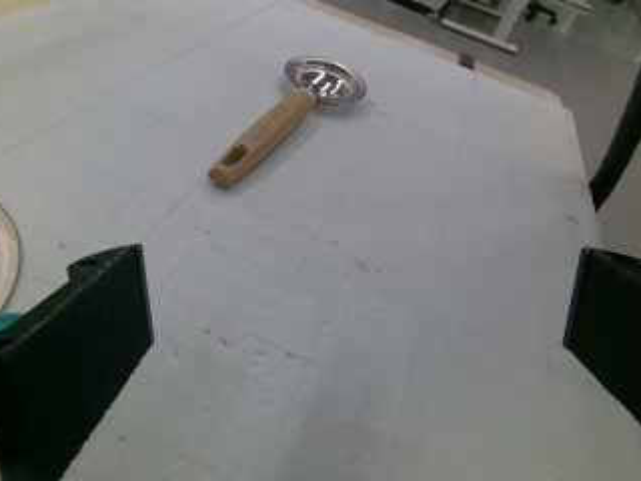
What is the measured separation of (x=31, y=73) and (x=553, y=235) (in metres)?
0.40

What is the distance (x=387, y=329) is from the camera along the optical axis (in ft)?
0.74

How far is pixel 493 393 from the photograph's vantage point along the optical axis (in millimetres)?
215

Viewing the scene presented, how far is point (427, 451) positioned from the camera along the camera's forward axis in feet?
0.61

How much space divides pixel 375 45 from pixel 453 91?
0.361ft

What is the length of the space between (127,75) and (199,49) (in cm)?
8.2

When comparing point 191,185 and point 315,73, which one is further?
point 315,73

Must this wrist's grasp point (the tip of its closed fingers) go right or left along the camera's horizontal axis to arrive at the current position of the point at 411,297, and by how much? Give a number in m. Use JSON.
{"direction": "right", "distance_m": 0.043}

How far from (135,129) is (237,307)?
156mm

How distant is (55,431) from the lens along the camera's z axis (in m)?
0.06

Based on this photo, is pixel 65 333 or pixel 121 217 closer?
pixel 65 333

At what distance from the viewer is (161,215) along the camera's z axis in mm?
242

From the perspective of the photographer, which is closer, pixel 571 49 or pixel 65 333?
pixel 65 333

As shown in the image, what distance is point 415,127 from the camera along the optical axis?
388 mm

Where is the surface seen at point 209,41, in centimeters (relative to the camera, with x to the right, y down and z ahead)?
(-10.4, -18.6, 40.0)

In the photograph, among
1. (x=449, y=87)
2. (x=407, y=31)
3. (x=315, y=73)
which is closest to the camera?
(x=315, y=73)

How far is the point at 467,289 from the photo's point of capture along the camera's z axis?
0.859 ft

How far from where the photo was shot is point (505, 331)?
0.808 feet

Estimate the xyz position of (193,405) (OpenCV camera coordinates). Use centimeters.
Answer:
(-5.2, 6.7, 17.4)

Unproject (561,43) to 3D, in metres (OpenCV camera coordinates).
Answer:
(1.658, -1.357, 2.980)

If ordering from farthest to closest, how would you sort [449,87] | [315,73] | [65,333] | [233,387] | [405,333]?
[449,87] → [315,73] → [405,333] → [233,387] → [65,333]

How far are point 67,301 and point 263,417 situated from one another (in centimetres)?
13.0

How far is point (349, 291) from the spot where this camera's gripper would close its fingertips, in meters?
0.13

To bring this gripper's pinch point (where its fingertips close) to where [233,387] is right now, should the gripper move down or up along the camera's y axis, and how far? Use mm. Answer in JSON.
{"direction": "down", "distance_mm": 57}

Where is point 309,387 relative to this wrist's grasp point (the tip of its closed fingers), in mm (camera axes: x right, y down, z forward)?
(-14, 59, 81)

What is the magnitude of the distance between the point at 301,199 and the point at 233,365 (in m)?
0.12

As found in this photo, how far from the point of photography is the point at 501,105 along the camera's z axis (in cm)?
47.2
